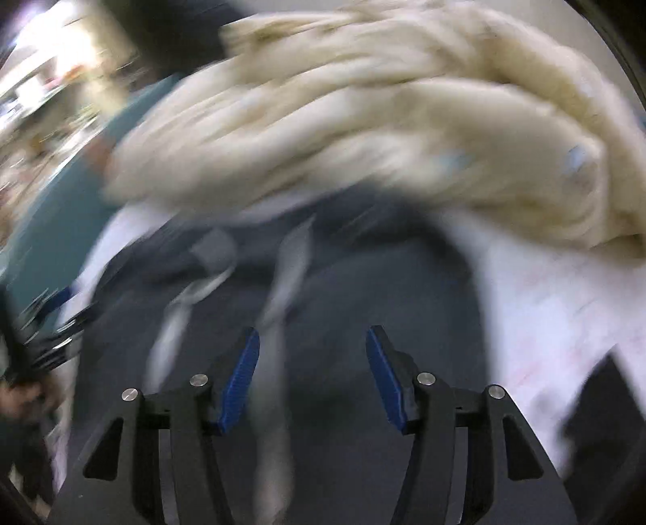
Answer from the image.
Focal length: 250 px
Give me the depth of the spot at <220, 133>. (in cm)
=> around 26.8 centimetres
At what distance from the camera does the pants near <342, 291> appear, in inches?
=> around 7.9 inches
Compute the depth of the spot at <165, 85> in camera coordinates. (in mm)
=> around 534 millimetres
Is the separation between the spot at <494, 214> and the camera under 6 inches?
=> nope
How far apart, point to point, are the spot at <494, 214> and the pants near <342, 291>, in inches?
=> around 7.9 inches
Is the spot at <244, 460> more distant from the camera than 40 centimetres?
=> nope
